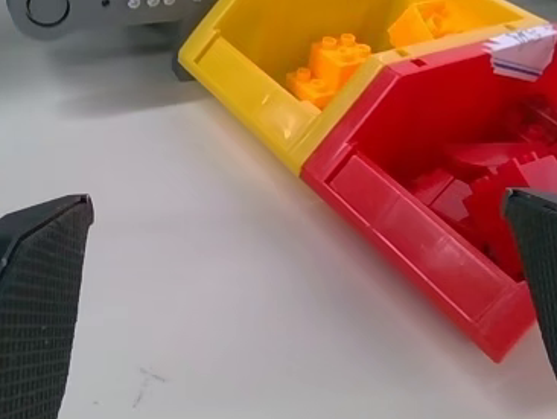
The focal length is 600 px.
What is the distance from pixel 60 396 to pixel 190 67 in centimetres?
27.4

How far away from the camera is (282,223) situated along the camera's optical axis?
0.941ft

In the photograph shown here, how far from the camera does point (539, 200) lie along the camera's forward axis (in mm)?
96

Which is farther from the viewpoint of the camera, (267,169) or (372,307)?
(267,169)

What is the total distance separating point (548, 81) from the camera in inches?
13.41

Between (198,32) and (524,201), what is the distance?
269 mm

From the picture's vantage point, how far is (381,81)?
10.43 inches

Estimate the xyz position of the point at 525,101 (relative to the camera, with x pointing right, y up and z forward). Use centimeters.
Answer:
(13.7, 6.1, 34.0)

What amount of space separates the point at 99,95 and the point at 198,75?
6.4cm

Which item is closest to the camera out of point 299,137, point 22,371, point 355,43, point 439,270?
point 22,371

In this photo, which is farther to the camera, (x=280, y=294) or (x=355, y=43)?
(x=355, y=43)

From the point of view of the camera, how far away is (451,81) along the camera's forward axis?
0.948 ft

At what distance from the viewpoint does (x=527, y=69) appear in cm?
33.0

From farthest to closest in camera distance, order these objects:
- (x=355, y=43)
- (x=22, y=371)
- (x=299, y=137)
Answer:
(x=355, y=43) → (x=299, y=137) → (x=22, y=371)

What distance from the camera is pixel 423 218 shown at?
0.812 feet

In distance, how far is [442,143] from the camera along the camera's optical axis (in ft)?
1.026

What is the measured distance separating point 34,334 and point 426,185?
0.755 ft

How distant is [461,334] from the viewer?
0.838 feet

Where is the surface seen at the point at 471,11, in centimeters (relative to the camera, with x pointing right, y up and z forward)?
(11.8, 12.2, 37.0)

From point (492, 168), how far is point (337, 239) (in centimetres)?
8.4

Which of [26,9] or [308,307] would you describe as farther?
[26,9]

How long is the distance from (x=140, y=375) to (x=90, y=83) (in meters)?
0.207

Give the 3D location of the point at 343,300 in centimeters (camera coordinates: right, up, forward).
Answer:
(2.7, -3.8, 25.7)
